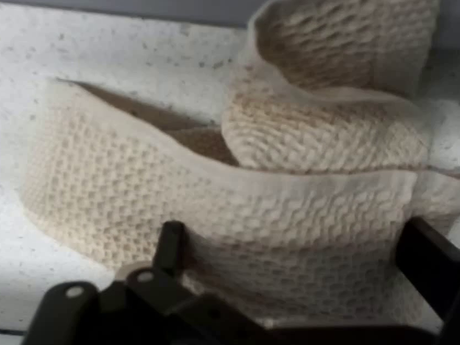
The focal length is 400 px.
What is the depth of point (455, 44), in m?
0.12
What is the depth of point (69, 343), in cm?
8.8
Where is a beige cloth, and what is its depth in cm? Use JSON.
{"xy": [293, 188], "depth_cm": 12.9}
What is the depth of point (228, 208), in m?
0.14
